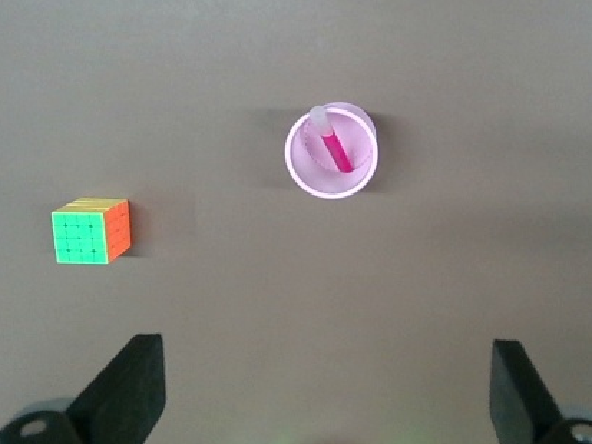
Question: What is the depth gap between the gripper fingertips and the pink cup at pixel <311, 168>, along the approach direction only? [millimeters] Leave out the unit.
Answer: 436

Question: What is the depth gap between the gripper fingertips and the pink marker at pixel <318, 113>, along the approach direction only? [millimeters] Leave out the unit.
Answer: 375

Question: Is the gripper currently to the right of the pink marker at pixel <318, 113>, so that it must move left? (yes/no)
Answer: Yes

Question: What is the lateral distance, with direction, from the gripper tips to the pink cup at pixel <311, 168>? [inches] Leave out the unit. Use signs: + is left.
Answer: +1.7

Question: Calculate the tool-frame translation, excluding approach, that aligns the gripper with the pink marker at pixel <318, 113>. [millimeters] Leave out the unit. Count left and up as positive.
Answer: (+32, +77)

